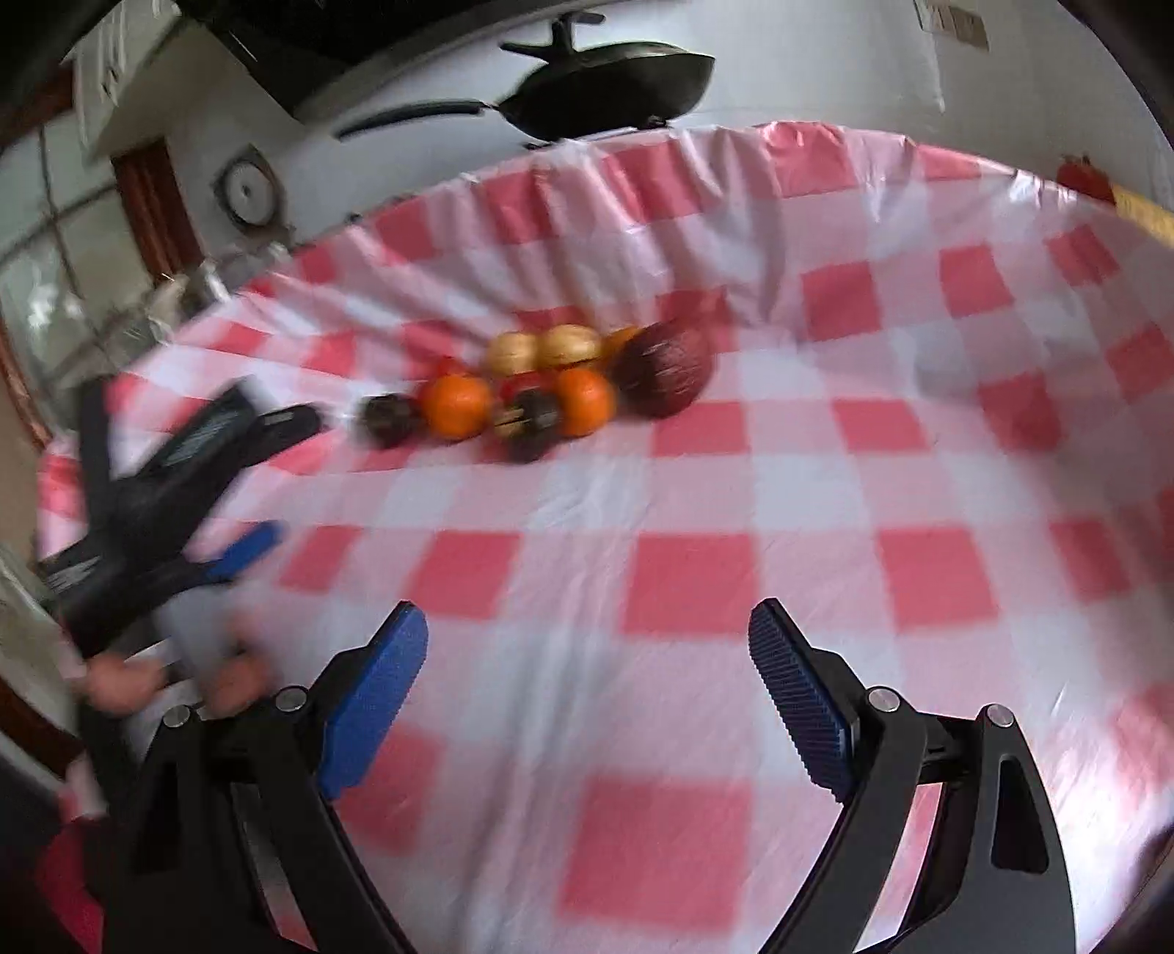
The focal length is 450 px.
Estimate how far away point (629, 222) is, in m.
0.267
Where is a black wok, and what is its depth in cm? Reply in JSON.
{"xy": [552, 100], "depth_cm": 37.7}
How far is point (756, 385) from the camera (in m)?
0.279
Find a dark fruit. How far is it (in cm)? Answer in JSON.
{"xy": [662, 369], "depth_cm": 24.8}
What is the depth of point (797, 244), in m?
0.248
